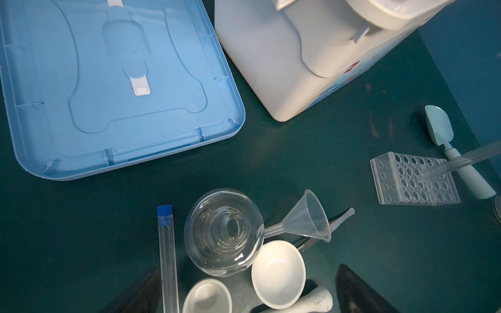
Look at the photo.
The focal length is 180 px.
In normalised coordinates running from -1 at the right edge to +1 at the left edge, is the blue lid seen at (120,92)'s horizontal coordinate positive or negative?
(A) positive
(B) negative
A
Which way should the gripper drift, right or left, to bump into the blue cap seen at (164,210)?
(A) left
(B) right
A
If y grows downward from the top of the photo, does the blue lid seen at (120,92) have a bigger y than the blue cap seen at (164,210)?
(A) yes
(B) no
B
